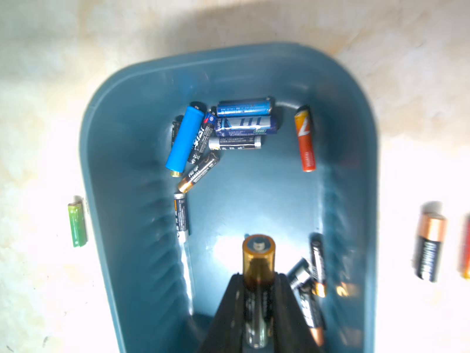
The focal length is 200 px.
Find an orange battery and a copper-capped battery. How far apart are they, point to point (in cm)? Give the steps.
Orange battery: pixel (301, 115), depth: about 14.3 cm
Copper-capped battery: pixel (433, 221), depth: about 14.3 cm
Difference in the image plane: about 11.9 cm
Depth difference = 14.3 - 14.3 = 0.0 cm
Total distance = sqrt(difference in the image plane^2 + depth difference^2) = sqrt(11.9^2 + 0.0^2) = 11.9 cm
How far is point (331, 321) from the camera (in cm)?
16.6
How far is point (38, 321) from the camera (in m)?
0.243
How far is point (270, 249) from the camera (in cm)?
7.9
